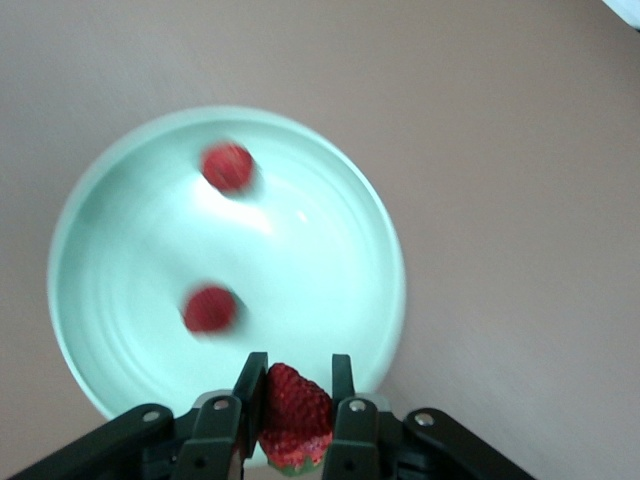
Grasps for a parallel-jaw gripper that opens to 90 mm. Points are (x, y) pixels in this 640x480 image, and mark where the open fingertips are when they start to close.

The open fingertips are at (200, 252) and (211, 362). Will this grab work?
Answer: Yes

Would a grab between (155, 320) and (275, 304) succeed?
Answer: Yes

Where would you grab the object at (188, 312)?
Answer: [[195, 269], [235, 345]]

